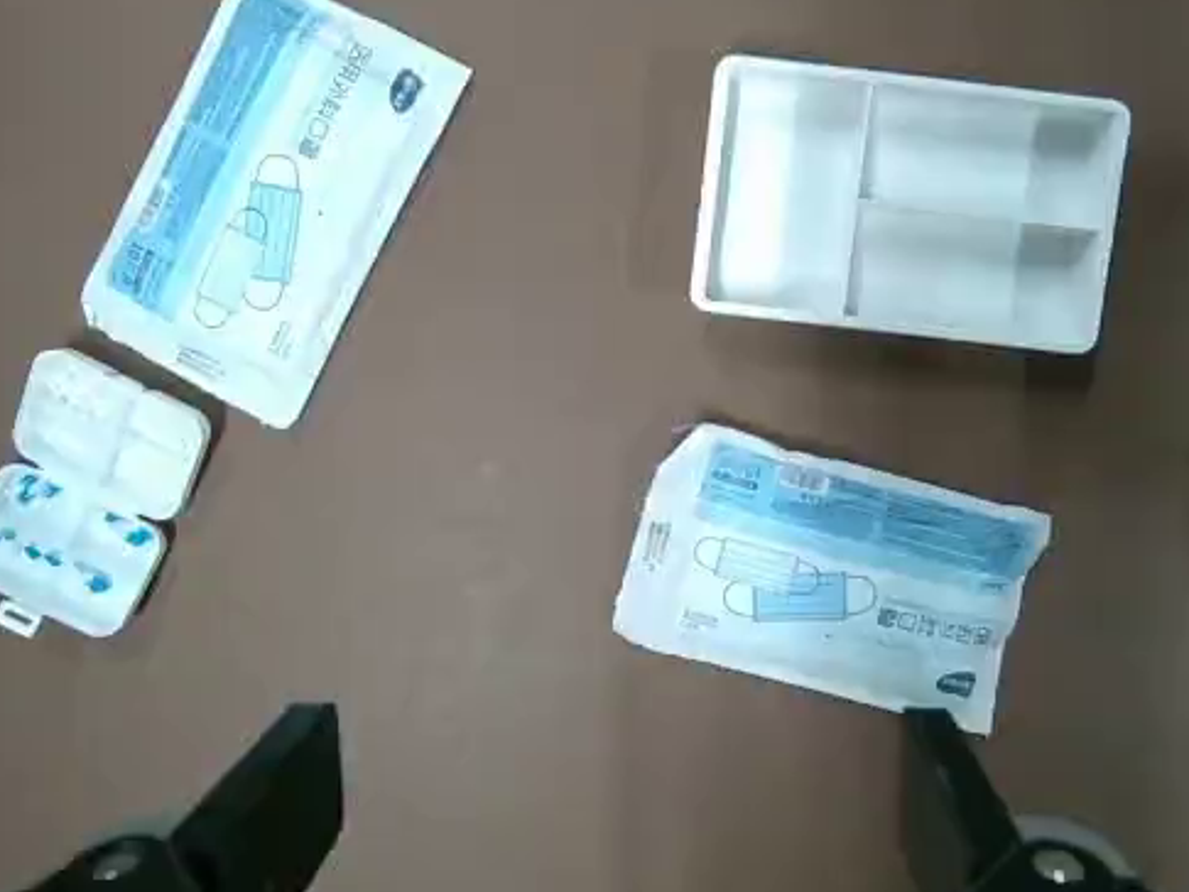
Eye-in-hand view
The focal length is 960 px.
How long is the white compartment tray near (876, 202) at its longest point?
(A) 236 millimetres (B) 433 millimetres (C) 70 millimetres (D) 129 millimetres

A

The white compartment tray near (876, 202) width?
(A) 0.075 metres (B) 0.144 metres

B

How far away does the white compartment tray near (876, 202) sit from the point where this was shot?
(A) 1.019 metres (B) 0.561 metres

B

